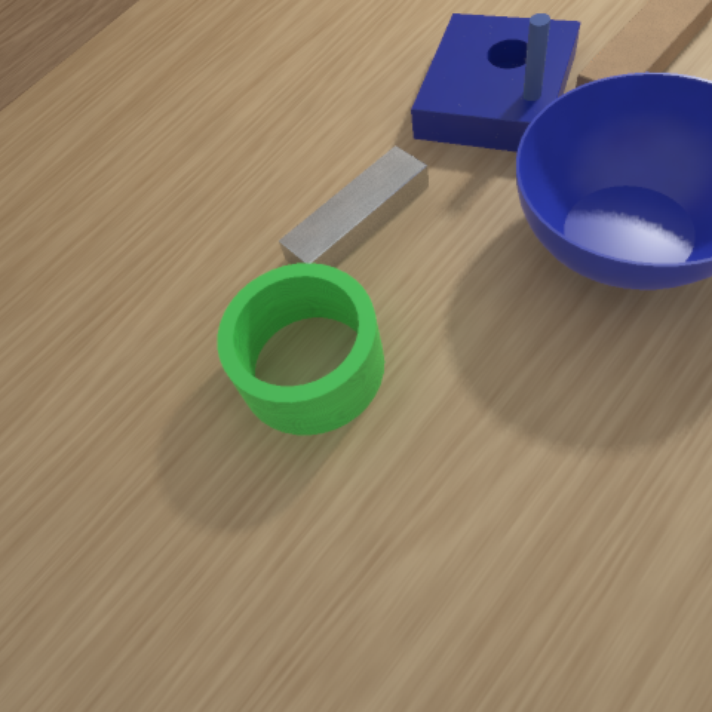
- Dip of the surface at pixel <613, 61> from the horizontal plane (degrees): 0
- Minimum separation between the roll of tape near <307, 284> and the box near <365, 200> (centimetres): 1.8
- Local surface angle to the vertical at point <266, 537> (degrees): 90
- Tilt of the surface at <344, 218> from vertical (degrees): 90
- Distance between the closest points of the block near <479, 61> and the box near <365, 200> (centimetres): 3.1
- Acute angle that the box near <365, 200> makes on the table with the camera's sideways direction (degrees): 43
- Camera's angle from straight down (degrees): 30
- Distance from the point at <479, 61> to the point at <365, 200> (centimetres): 15.0
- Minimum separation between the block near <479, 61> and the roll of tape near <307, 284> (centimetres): 16.1
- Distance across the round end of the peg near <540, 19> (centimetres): 1.3
